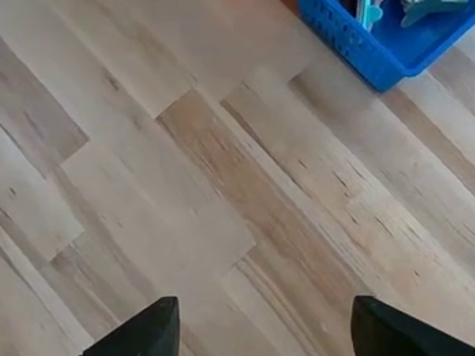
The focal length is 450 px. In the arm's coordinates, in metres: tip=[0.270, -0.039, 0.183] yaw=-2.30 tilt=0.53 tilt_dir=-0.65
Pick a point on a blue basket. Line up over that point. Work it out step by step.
Blue basket: at (408, 51)
Spot straight below the gripper: (260, 313)
Error right in the picture ≈ 0.114 m
Error up in the picture ≈ 0.193 m
Picture right, in the arm's axes = (cos(yaw), sin(yaw)) = (cos(-2.30), sin(-2.30)) = (-0.666, -0.746)
Picture up, in the arm's axes = (-sin(yaw), cos(yaw)) = (0.746, -0.666)
Move = error right × picture right + error up × picture up = 0.114 × (-0.666, -0.746) + 0.193 × (0.746, -0.666) = (0.068, -0.214) m
Goal = tip + move = (0.270, -0.039) + (0.068, -0.214) = (0.338, -0.253) m
Distance to move = √(0.068² + (-0.214)²) = 0.225 m
Lined up already (within 0.02 m)? 0.225 ≥ 0.02, so no
